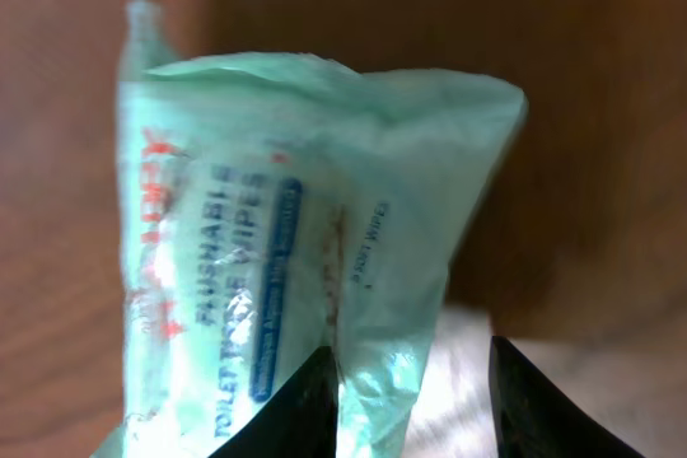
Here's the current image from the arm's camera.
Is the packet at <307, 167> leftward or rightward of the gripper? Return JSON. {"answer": "left"}
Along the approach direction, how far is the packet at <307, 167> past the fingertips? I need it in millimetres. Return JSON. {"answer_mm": 14}
